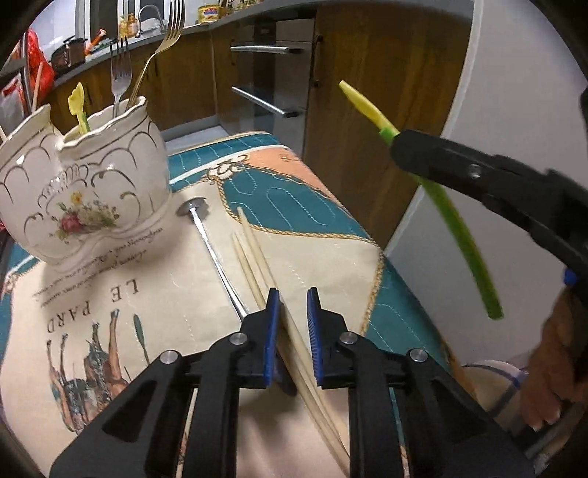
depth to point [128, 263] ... 144 mm
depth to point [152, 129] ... 133 mm
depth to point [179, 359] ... 62 mm
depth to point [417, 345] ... 116 mm
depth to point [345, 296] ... 138 mm
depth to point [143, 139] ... 124 mm
